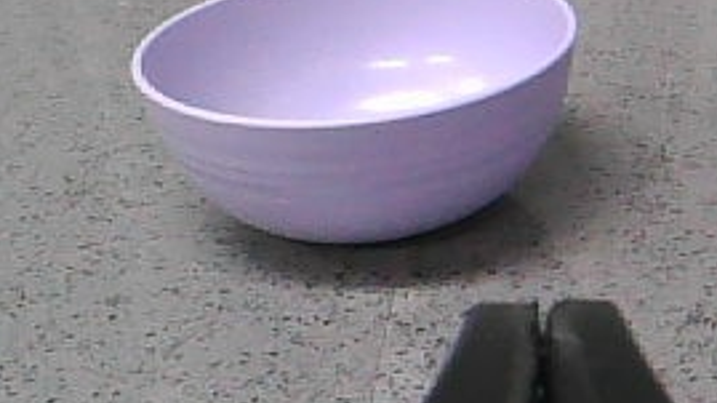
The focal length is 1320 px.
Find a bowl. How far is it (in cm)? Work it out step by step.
Location: (323, 140)
Edges: (147, 104), (561, 104)
Span in the image = 561 − 147 = 414 px
Real span ≈ 11.5 cm
Distance = focal length × real span / span in the image = 1320 × 11.5 / 414 = 36.7 cm
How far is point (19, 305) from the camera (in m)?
0.377
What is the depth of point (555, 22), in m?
0.416
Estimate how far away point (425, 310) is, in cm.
36.2
